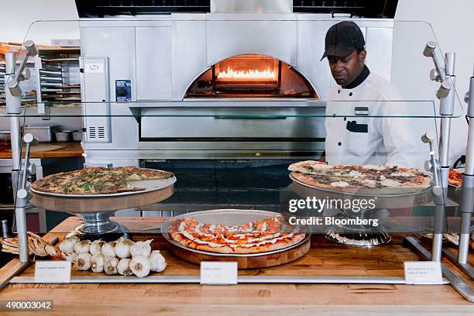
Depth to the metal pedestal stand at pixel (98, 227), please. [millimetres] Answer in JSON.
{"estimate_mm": 2079}
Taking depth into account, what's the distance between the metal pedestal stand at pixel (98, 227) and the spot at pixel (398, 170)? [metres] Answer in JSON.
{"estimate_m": 0.95}
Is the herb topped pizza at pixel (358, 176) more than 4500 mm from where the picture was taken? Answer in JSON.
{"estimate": false}
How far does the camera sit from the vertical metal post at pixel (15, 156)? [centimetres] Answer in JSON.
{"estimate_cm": 192}
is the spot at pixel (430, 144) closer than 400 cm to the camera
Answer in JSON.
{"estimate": true}
